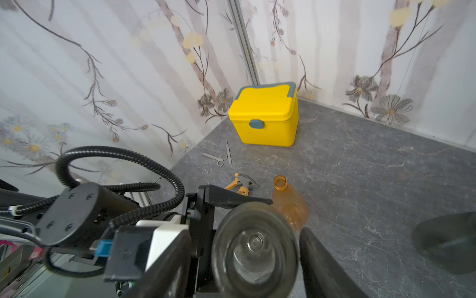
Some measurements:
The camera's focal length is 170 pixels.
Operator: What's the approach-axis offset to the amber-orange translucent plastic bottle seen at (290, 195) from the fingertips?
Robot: 21.4 cm.
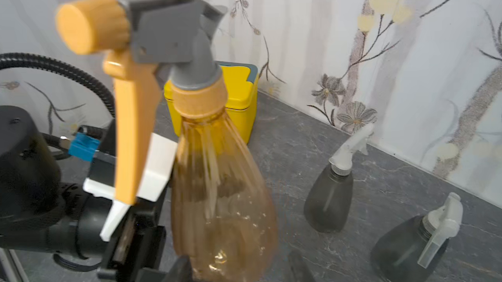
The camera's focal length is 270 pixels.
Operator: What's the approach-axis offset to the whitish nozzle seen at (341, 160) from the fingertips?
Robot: 29.6 cm.
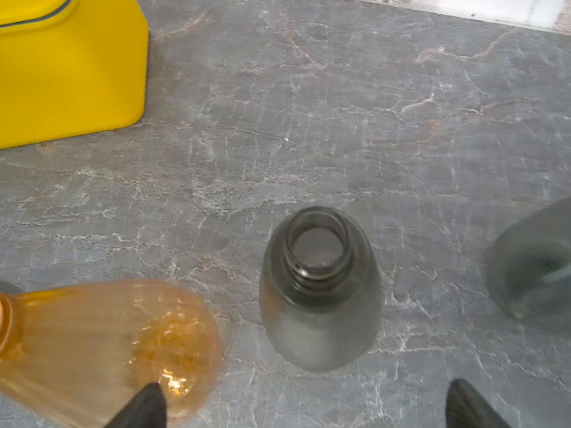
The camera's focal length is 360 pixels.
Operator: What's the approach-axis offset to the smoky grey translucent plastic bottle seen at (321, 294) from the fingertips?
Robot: 5.6 cm.
